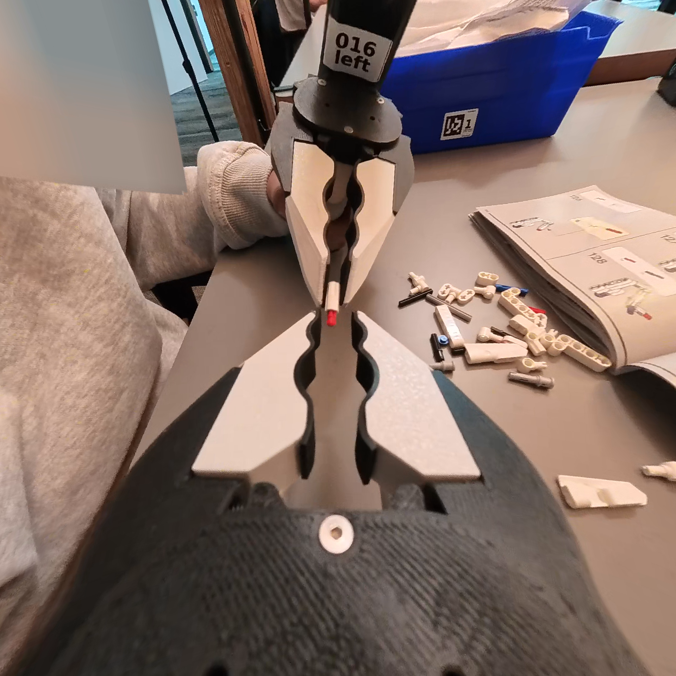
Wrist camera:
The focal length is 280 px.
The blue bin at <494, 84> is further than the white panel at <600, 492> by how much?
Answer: That's about 17.7 centimetres.
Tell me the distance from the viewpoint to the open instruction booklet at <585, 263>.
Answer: About 21.3 centimetres from the camera.
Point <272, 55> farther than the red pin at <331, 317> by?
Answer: 143.4 centimetres more distance.
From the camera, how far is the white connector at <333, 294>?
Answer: It's 15.1 centimetres away.
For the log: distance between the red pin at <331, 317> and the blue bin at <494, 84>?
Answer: The distance is about 37.2 centimetres.
